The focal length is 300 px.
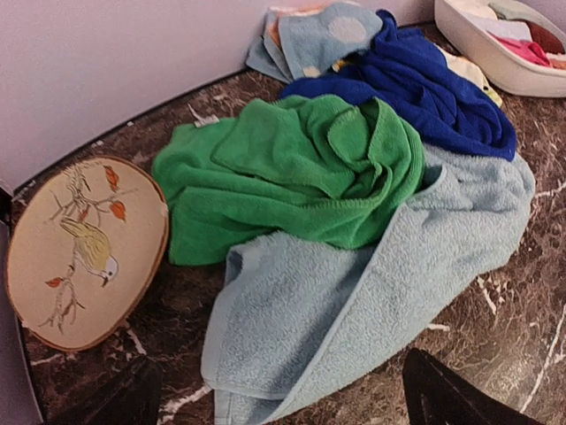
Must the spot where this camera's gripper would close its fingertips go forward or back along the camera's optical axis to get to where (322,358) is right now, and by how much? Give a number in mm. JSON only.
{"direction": "forward", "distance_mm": 100}

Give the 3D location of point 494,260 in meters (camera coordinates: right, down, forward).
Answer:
(0.197, 0.042, 0.221)

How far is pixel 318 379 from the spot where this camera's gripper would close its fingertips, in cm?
11.5

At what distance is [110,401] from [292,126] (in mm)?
255

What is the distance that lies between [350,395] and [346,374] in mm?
30

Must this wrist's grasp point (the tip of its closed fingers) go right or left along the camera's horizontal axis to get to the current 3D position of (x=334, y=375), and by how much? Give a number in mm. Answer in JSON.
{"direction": "right", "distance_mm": 39}

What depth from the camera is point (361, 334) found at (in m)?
0.201

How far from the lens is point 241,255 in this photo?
0.238 metres

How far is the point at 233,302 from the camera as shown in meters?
0.225

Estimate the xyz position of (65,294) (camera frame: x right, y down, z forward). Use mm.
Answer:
(-199, 76, 233)

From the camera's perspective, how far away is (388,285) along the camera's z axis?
0.686 ft

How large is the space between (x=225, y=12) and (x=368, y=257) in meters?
0.331

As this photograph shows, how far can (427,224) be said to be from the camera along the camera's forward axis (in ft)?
0.734

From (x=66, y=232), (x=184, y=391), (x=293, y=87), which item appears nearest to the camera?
(x=184, y=391)

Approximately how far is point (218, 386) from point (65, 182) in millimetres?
267

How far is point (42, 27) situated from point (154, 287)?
302 mm

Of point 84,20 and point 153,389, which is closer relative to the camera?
point 153,389

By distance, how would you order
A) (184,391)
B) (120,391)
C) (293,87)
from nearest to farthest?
(120,391), (184,391), (293,87)

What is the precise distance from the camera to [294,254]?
23.8cm

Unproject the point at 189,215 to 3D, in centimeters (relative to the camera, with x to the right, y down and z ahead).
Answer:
(-7.5, 0.2, 25.9)

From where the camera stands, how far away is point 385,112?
25.2cm

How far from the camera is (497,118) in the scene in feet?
0.840

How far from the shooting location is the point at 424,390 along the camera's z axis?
0.074 meters

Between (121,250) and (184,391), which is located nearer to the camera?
(184,391)

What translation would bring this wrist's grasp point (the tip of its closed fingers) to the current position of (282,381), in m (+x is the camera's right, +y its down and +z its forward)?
(0.003, 0.070, 0.110)

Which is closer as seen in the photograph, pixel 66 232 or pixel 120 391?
pixel 120 391

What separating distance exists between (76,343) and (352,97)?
343 mm
